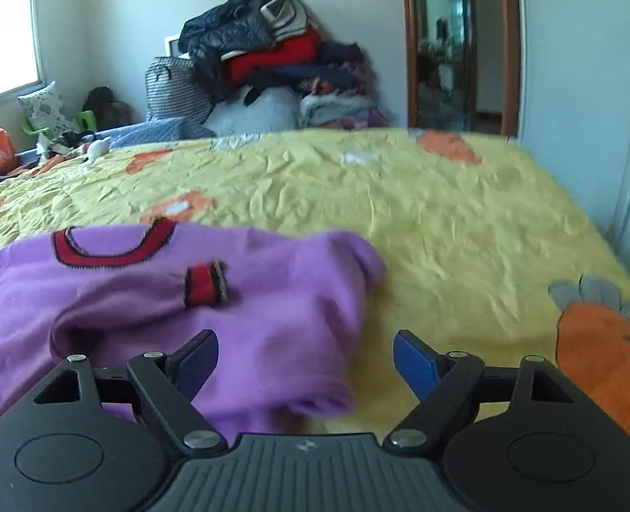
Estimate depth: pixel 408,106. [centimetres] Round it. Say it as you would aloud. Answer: two hundred twenty-one centimetres
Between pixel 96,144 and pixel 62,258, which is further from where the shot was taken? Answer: pixel 96,144
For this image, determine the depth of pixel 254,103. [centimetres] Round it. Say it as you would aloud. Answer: one hundred eighty-six centimetres
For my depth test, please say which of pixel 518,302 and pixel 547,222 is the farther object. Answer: pixel 547,222
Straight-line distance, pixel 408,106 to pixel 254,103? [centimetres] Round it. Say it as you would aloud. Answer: one hundred six centimetres
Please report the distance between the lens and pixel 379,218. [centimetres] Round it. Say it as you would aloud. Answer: thirty-five centimetres
